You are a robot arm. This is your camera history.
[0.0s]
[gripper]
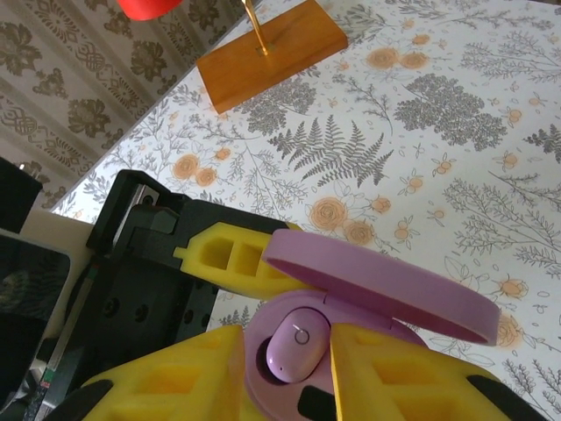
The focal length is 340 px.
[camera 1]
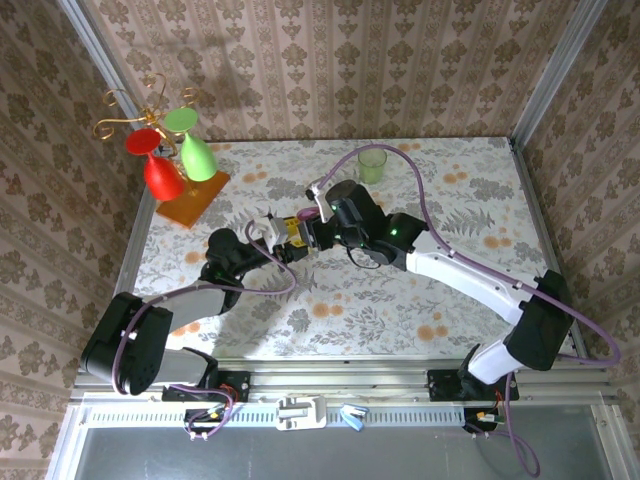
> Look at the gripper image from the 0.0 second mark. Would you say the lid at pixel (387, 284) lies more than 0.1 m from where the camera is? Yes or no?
No
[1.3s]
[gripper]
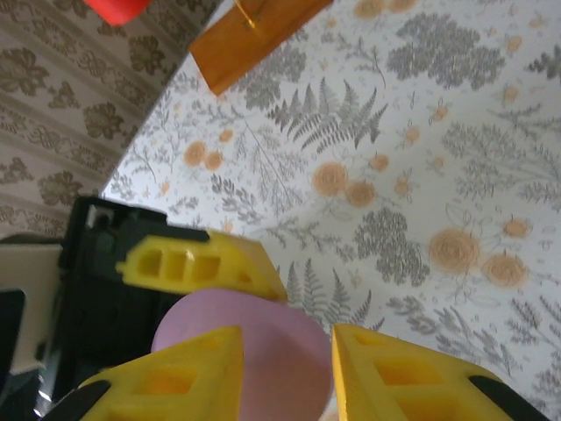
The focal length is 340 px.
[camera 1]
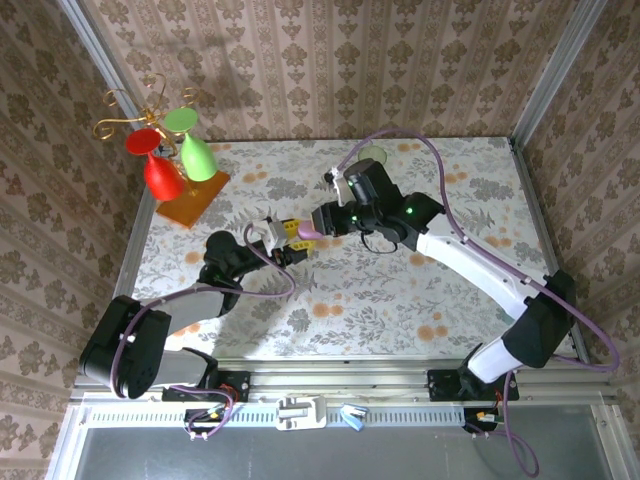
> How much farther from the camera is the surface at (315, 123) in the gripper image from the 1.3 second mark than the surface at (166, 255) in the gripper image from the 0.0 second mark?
0.305 m
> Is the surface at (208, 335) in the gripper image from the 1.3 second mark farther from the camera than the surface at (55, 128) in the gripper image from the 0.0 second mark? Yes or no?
No
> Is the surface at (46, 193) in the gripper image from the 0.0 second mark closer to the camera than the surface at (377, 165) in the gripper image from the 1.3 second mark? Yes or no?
No
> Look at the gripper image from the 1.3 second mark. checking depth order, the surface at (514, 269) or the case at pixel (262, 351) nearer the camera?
The case at pixel (262, 351)
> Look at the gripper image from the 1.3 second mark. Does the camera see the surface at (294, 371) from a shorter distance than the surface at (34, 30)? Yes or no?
Yes
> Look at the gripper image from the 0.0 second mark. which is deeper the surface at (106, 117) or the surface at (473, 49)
The surface at (106, 117)
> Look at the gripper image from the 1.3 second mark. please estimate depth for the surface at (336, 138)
Around 0.400 m
